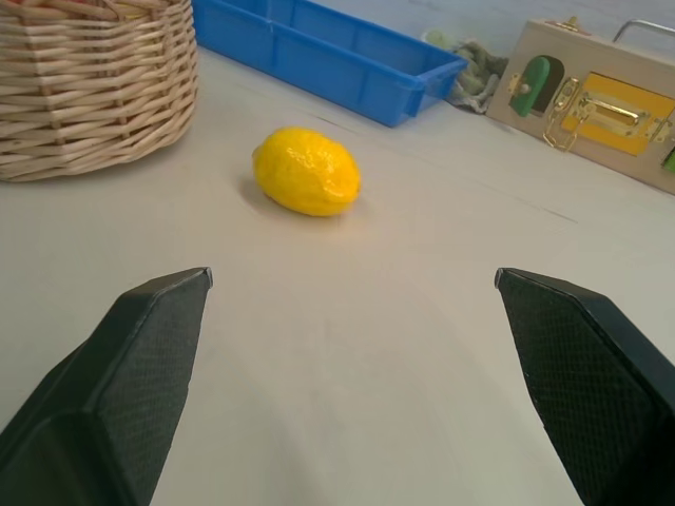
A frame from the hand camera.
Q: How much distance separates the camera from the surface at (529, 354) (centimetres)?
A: Approx. 8.7 centimetres
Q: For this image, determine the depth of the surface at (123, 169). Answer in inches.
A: Approx. 11.1 inches
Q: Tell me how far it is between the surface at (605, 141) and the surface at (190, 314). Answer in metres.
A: Approx. 0.621 metres
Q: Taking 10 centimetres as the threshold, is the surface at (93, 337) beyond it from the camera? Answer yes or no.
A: No
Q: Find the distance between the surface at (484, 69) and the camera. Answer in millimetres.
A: Approx. 644 millimetres
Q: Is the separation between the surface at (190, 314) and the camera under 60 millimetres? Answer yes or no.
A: No
